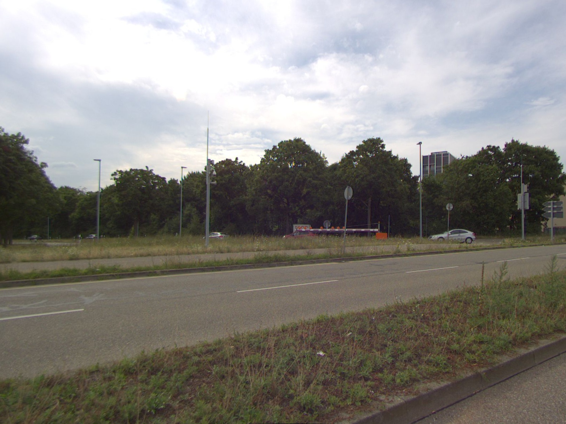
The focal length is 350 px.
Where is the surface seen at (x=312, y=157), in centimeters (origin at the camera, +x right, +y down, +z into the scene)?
(359, -644, 4283)

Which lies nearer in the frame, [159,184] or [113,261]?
[113,261]

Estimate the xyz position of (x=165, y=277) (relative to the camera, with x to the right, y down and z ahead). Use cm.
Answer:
(-325, 174, 970)

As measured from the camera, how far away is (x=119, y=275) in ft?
33.4

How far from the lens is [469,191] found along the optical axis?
42.5 m

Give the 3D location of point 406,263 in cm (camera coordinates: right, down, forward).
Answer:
(449, 182, 1253)

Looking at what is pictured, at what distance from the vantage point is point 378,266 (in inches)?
468

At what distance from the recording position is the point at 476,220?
43.2 m

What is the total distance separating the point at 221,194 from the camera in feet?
170

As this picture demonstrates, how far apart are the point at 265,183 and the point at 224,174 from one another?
10858 mm

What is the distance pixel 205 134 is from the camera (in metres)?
20.9

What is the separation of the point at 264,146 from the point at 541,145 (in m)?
37.1

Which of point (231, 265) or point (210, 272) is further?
point (231, 265)

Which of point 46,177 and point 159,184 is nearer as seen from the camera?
point 159,184

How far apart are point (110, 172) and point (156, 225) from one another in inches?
1241

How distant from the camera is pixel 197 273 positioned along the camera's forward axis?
1040 centimetres

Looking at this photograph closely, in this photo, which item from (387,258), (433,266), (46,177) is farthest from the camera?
(46,177)

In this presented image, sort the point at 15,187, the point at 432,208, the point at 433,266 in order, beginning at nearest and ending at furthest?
the point at 433,266 < the point at 15,187 < the point at 432,208

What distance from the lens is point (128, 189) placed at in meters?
38.0

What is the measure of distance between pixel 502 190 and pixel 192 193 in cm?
5124

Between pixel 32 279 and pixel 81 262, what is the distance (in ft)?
8.74

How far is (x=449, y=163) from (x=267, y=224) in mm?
31004

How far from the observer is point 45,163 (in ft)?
142
